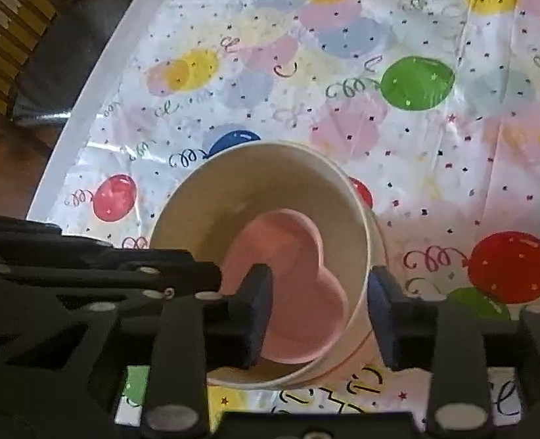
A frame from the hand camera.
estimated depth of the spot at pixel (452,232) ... 271 mm
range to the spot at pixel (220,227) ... 251 mm
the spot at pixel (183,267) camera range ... 206 mm
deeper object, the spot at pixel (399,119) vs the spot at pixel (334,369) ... The spot at pixel (399,119)
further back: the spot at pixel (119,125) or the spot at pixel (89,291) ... The spot at pixel (119,125)
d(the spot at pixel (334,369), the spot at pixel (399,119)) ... 177 mm
